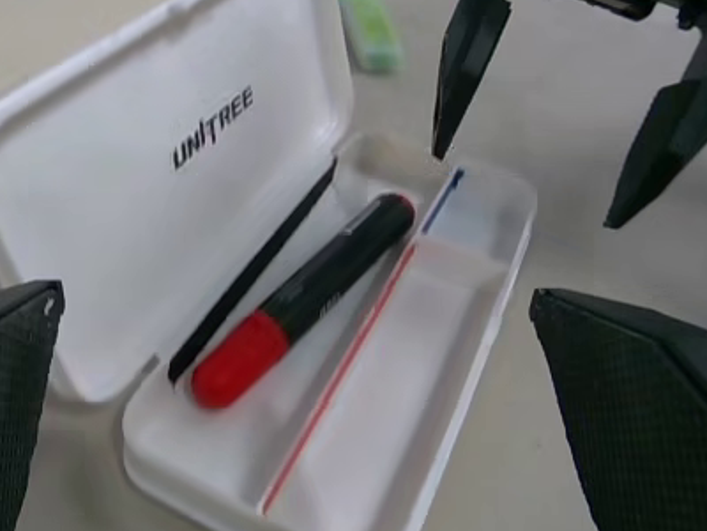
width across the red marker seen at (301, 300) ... 14 mm
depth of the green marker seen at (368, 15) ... 363 mm
